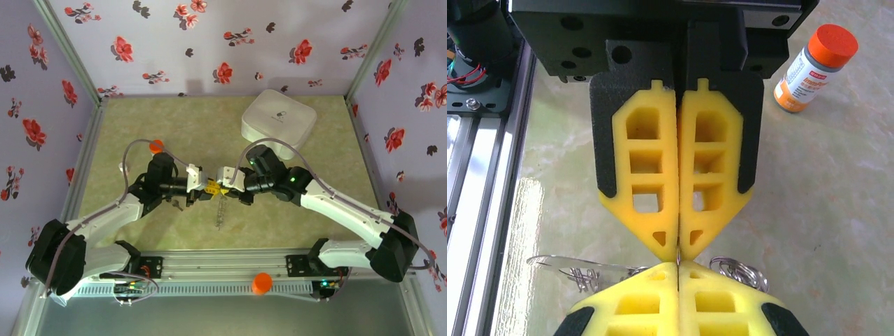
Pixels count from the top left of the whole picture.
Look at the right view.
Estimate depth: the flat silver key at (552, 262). 0.264m
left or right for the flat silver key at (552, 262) Left
